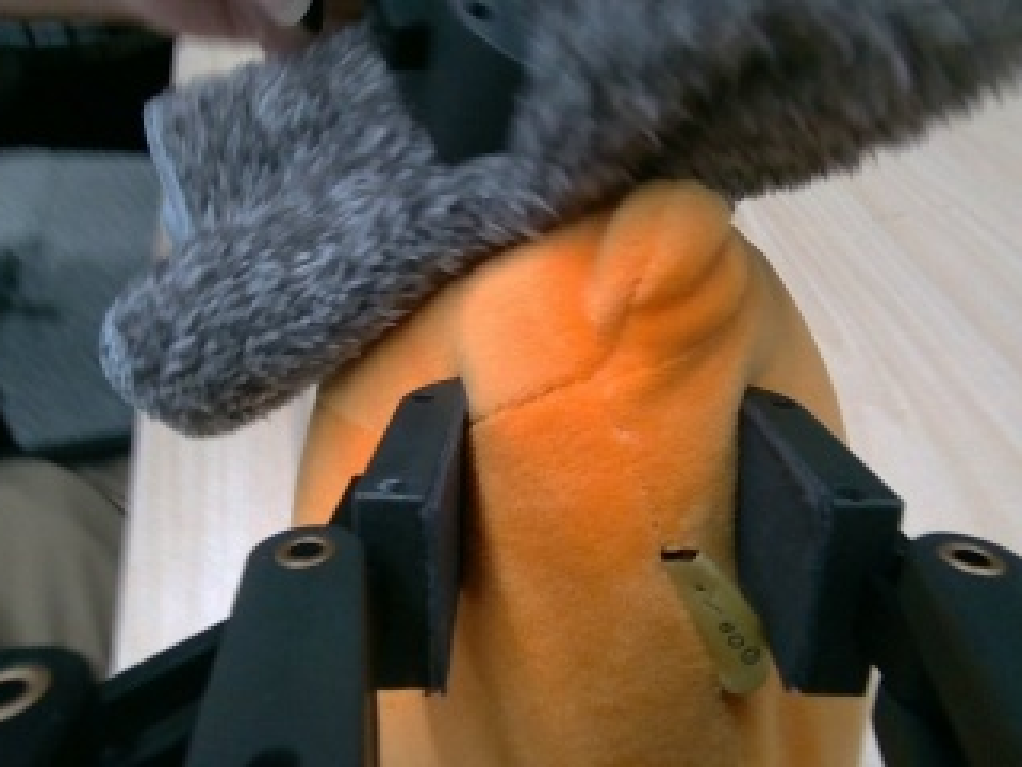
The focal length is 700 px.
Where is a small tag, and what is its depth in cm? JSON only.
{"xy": [716, 627], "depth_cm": 8.3}
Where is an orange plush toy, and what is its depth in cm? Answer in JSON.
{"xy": [598, 337], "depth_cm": 9.5}
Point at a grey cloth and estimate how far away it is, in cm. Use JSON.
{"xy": [330, 241], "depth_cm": 10.1}
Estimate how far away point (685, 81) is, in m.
0.076
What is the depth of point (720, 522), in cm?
8.5
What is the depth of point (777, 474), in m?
0.077
